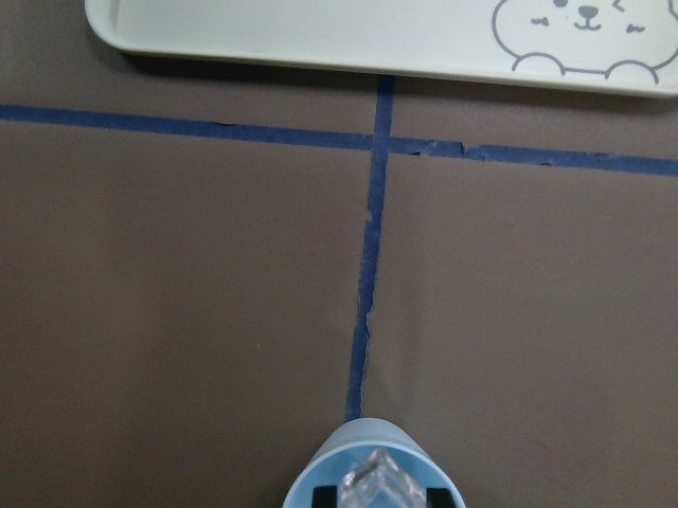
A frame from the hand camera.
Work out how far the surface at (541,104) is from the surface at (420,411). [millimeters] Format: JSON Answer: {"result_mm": 194}
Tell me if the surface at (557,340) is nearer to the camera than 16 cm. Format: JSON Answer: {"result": false}
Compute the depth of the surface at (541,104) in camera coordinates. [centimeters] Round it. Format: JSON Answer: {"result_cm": 29}
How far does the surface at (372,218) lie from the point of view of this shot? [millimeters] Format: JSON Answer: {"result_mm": 289}
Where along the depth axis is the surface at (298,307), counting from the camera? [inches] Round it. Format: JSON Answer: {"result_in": 11}
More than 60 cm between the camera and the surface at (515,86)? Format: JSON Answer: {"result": false}
